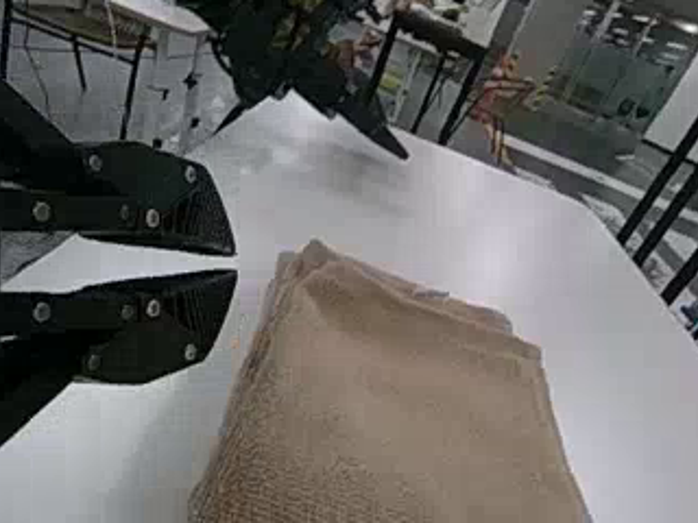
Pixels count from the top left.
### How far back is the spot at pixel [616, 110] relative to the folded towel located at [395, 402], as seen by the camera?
5183 millimetres

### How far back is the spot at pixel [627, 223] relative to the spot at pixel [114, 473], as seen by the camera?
1775 millimetres

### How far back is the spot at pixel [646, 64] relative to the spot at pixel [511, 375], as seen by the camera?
4840 millimetres

